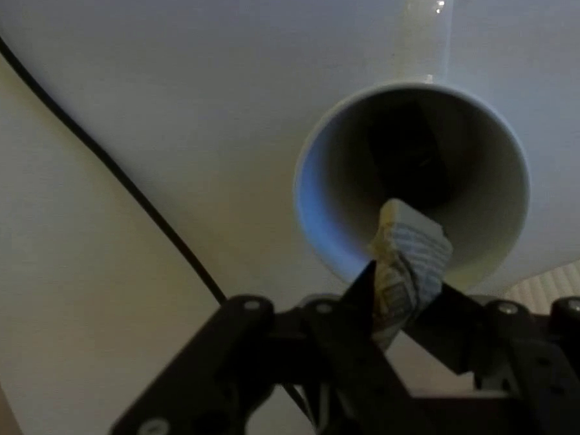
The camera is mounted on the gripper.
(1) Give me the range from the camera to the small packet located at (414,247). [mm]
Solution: 137 mm.
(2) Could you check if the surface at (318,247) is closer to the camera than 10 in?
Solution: Yes.
